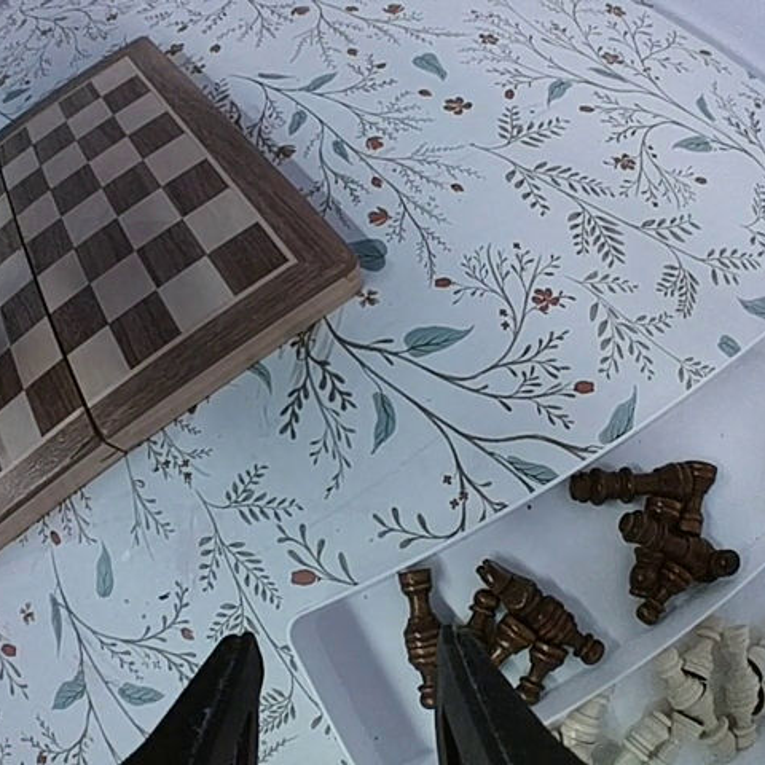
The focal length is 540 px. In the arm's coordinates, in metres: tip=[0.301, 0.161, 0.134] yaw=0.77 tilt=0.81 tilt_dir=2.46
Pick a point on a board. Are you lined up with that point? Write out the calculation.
Board: pixel (117, 255)
Spot straight below the gripper: (383, 612)
Gap right in the picture ≈ -0.129 m
Gap up in the picture ≈ 0.173 m
Picture right, in the arm's axes = (cos(yaw), sin(yaw)) = (cos(0.77), sin(0.77)) = (0.718, 0.696)
Picture up, in the arm's axes = (-sin(yaw), cos(yaw)) = (-0.696, 0.718)
Move = gap right * picture right + gap up * picture up = -0.129 * (0.718, 0.696) + 0.173 * (-0.696, 0.718) = (-0.213, 0.034) m
Target = tip + move = (0.301, 0.161) + (-0.213, 0.034) = (0.088, 0.195) m
Length of the move = sqrt((-0.213)^2 + 0.034^2) = 0.216 m
Lined up (within 0.02 m)? 0.216 >= 0.02, so no
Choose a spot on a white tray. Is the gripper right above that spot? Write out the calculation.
White tray: pixel (733, 423)
Spot straight below the gripper: (383, 612)
Gap right in the picture ≈ 0.174 m
Gap up in the picture ≈ 0.067 m
Picture right, in the arm's axes = (cos(yaw), sin(yaw)) = (cos(0.77), sin(0.77)) = (0.718, 0.696)
Picture up, in the arm's axes = (-sin(yaw), cos(yaw)) = (-0.696, 0.718)
Move = gap right * picture right + gap up * picture up = 0.174 * (0.718, 0.696) + 0.067 * (-0.696, 0.718) = (0.078, 0.169) m
Target = tip + move = (0.301, 0.161) + (0.078, 0.169) = (0.379, 0.330) m
Length of the move = sqrt(0.078^2 + 0.169^2) = 0.186 m
Lined up (within 0.02 m)? 0.186 >= 0.02, so no
